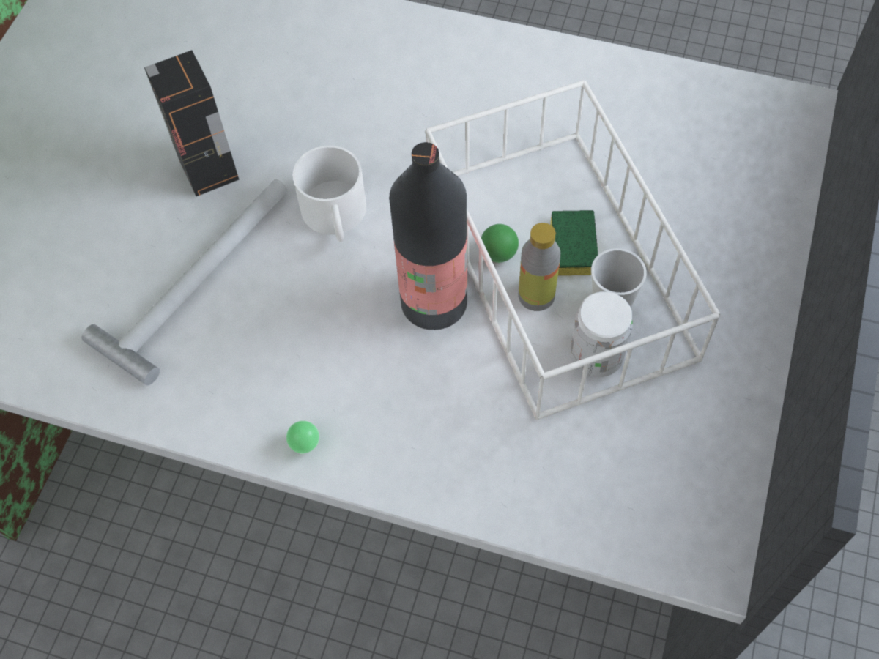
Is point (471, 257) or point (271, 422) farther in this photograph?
point (471, 257)

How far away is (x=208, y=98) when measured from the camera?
1.39 metres

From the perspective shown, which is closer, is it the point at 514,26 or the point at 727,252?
the point at 727,252

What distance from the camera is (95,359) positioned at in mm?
1409

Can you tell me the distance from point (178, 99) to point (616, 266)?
59.0cm

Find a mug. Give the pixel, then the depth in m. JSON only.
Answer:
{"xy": [327, 182], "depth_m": 1.532}

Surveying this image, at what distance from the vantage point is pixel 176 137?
4.652ft

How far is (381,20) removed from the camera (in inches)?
66.31

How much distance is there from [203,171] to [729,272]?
2.367 feet

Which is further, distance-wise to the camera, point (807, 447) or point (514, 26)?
point (514, 26)

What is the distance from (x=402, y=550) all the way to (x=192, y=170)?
923 mm

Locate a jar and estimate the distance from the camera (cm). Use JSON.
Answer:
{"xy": [601, 332], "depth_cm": 128.9}

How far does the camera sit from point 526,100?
1448 mm

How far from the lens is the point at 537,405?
1318 mm

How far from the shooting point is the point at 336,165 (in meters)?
1.50

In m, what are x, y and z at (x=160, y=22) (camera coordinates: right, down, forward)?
(-0.432, -0.476, 1.694)

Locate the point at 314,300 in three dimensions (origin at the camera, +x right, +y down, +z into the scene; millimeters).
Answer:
(-165, -38, 1444)

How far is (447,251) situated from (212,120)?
389 mm

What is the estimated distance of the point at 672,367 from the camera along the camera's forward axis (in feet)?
4.51
